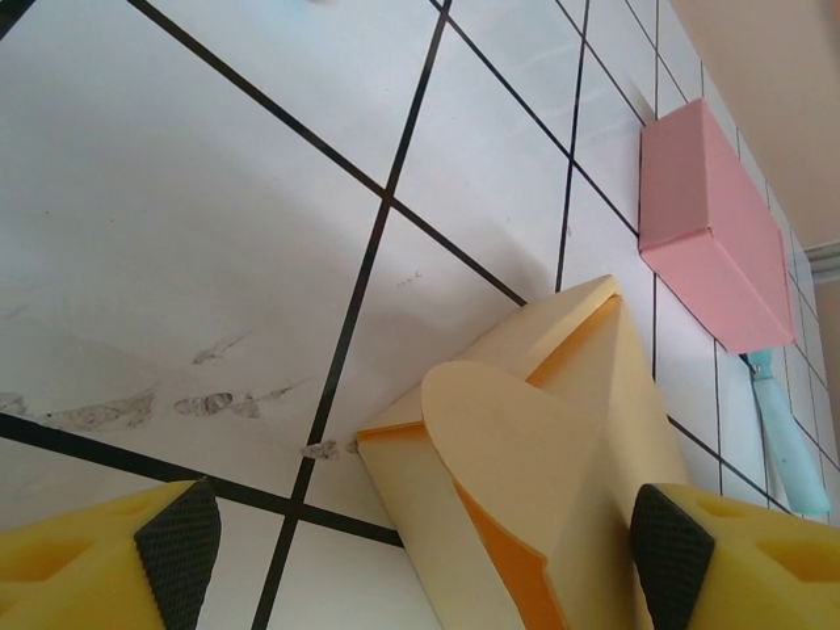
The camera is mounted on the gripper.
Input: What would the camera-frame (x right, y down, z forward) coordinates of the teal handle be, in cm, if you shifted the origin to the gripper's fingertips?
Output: (28.6, 8.2, 29.6)
